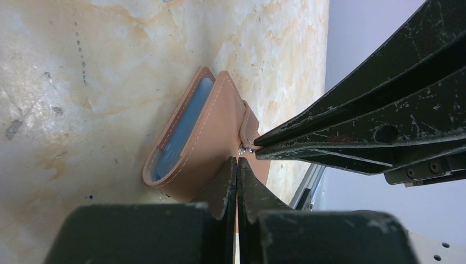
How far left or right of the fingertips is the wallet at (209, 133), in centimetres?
About 1.4 centimetres to the left.
